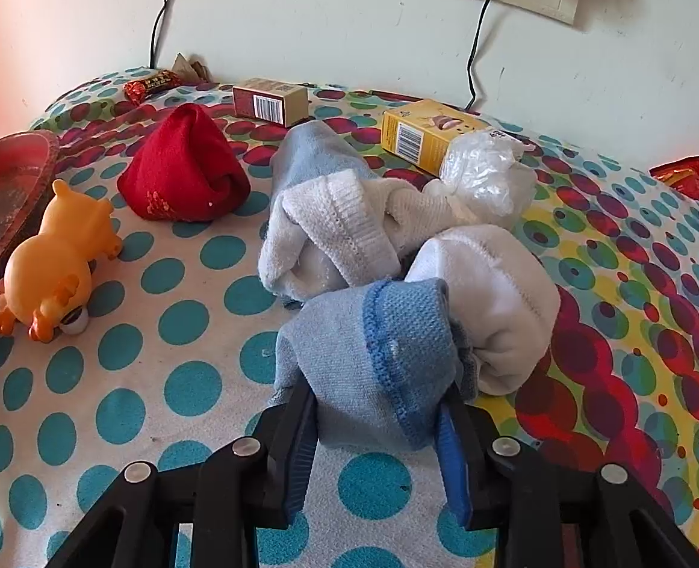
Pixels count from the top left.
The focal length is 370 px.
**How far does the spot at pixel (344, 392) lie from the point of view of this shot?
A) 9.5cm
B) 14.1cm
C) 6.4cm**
A

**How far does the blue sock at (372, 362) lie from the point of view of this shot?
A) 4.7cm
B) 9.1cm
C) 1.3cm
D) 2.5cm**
B

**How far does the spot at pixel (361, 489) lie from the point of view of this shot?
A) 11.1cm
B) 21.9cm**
A

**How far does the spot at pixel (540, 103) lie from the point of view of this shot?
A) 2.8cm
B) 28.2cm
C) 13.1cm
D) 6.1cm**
B

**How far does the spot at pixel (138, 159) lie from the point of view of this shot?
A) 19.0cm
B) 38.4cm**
A

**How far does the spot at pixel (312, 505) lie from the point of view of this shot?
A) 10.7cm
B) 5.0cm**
A

